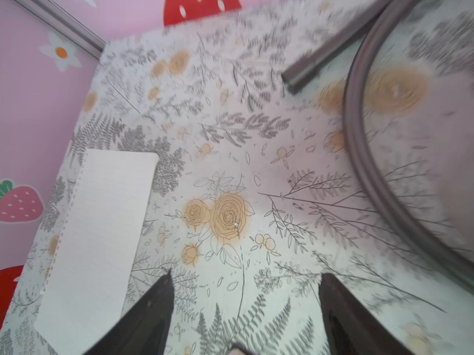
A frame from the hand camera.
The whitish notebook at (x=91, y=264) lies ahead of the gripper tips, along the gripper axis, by 4.6 in.
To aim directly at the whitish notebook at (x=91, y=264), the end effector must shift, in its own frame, down.
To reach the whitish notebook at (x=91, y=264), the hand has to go left.
